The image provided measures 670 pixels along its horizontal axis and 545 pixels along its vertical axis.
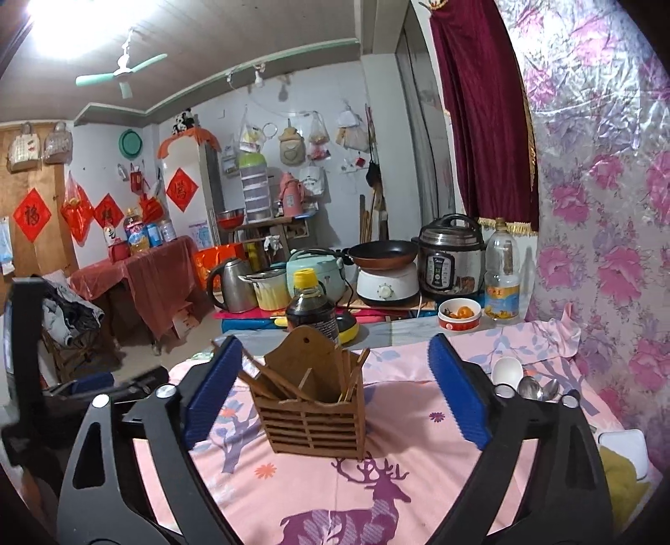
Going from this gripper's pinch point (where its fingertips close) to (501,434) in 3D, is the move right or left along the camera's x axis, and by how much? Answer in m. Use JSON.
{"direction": "right", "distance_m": 0.054}

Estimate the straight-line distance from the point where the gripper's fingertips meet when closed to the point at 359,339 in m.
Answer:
0.599

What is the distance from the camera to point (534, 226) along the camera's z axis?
0.495 metres

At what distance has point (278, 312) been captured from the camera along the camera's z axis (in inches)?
38.25

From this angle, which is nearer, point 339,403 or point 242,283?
point 339,403

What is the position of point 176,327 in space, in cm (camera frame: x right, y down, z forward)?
(-126.9, 47.3, 174.4)

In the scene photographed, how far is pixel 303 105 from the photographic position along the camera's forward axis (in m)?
2.095

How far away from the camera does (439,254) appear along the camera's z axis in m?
0.802

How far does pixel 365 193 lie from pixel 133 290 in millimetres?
2058

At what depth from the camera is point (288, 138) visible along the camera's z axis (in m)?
2.169

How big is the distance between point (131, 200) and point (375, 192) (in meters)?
2.594

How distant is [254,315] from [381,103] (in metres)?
1.962

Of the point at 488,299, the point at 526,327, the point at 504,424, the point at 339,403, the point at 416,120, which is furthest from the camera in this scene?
the point at 416,120

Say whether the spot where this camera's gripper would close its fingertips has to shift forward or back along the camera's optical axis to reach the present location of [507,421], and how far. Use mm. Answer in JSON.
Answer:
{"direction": "back", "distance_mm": 65}

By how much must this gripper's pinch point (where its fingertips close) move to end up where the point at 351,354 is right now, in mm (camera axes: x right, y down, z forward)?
(20, 80, 206)

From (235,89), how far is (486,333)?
9.570ft

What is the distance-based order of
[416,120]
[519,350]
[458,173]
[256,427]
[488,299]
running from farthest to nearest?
[416,120], [458,173], [488,299], [519,350], [256,427]

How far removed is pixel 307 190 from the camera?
2215 millimetres

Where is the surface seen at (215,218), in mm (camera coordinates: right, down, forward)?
(-1157, -476, 2254)

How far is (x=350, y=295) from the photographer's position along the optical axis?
967 mm

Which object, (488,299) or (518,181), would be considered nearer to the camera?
(518,181)

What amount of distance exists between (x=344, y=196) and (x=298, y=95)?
1122mm

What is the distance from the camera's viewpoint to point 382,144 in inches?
78.25

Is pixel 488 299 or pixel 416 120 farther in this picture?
pixel 416 120

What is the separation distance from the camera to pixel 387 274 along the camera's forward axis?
83.1 centimetres

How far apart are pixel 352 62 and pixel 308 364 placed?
2.622m

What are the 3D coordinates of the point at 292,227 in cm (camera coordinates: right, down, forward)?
(-37.0, -34.8, 215.5)
